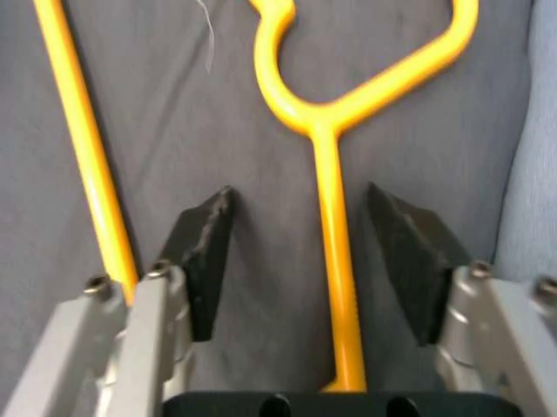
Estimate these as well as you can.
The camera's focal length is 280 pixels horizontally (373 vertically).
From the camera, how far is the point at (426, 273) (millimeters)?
92 mm

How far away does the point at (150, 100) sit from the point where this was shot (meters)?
0.150 m

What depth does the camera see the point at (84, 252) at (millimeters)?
148 mm

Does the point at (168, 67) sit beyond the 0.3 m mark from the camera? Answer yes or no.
no

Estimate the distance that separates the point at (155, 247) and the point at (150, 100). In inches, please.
2.3 in

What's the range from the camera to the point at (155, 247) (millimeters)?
151 mm

